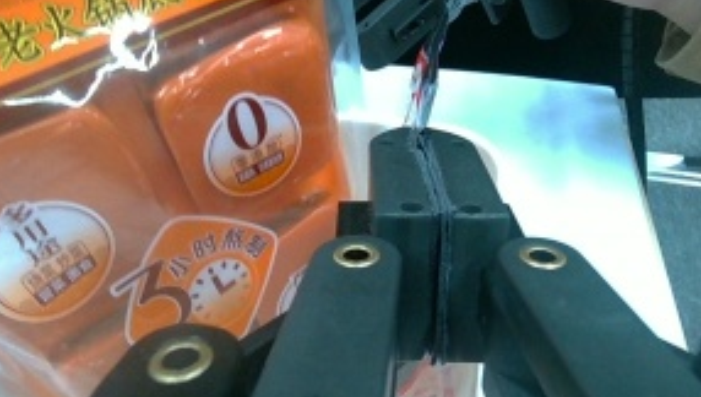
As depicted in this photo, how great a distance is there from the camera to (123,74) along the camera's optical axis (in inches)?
5.71

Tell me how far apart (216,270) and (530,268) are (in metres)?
0.14

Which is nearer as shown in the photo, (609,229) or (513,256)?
(513,256)

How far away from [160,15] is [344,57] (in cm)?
7.0

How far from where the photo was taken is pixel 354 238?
0.273 ft

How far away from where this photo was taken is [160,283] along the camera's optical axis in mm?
176

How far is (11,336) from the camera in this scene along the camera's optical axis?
152 millimetres

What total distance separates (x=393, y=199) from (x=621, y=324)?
4.3 cm

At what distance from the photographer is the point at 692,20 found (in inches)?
10.96

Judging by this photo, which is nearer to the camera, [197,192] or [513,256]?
[513,256]

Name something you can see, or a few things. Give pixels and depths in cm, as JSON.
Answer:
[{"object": "orange pouch", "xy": [109, 150], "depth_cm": 15.0}]

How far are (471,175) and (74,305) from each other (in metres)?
0.12

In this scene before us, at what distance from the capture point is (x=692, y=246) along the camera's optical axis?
42.33 inches

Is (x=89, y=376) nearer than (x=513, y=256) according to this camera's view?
No

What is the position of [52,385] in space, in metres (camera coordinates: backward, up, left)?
(-0.173, -0.059, 0.094)

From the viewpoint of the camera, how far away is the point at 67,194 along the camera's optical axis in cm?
14.8

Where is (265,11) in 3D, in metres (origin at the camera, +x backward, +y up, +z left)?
(-0.160, 0.056, 0.025)

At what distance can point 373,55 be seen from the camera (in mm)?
238
